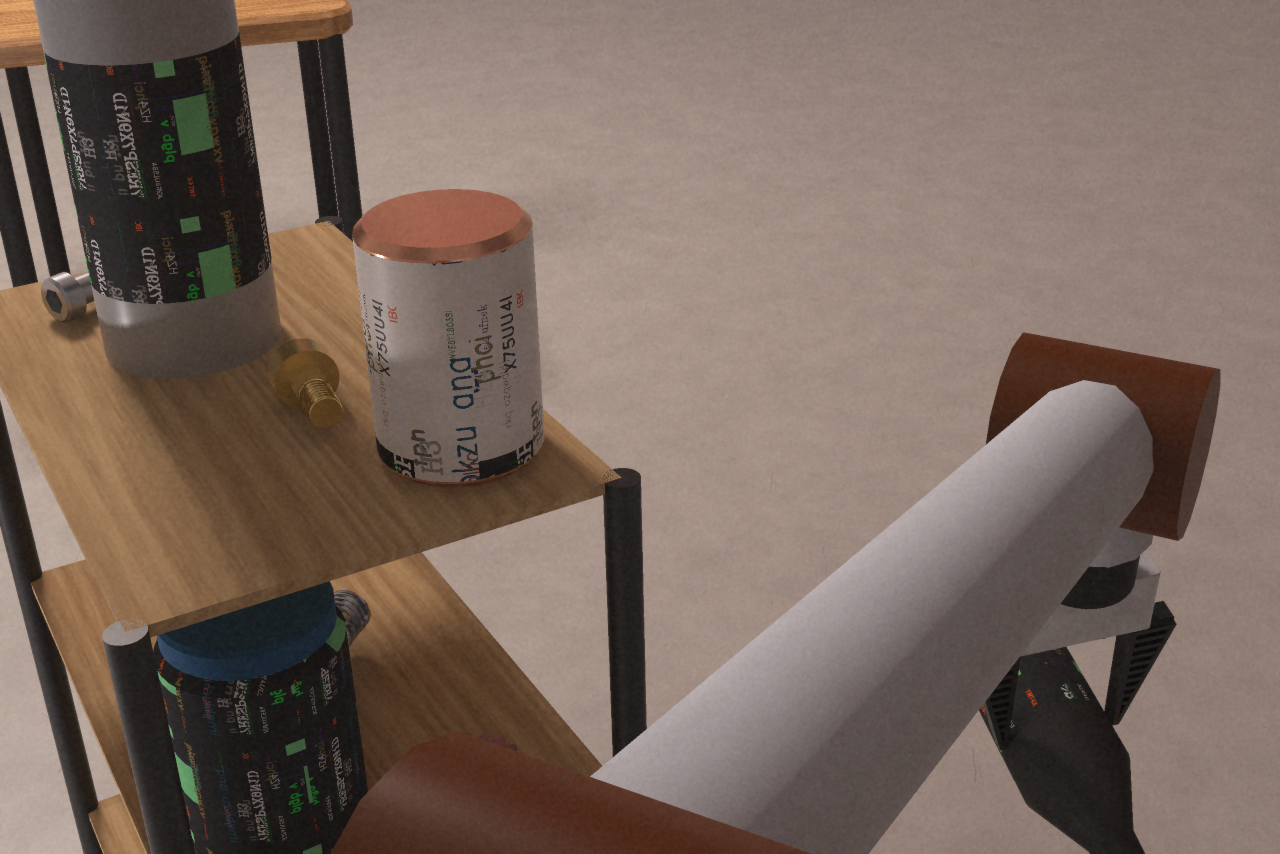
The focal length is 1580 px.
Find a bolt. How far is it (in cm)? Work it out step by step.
Location: (307, 380)
Edges: (282, 400), (337, 367)
Apparent size = √((337 - 282)² + (400 - 367)²) = 64 px
Actual size ≈ 2.9 cm
Depth = focal length × actual size / apparent size = 1580 × 2.9 / 64 = 71.6 cm
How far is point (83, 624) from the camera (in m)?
0.90
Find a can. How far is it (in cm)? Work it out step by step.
Location: (451, 335)
Edges: (438, 190), (470, 485)
Apparent size = √((470 - 438)² + (485 - 190)²) = 297 px
Actual size ≈ 12.6 cm
Depth = focal length × actual size / apparent size = 1580 × 12.6 / 297 = 67.0 cm
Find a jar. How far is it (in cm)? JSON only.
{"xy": [265, 725], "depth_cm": 67.7}
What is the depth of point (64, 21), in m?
0.69
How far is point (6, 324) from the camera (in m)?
0.83
